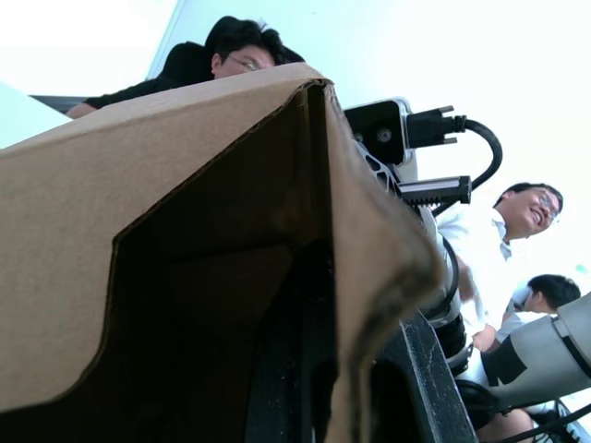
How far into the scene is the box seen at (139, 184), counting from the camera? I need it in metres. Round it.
0.06m
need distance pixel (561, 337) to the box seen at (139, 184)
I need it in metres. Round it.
0.37m
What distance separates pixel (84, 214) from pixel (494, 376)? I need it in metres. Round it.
0.39m
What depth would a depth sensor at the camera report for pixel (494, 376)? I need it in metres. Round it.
0.34m
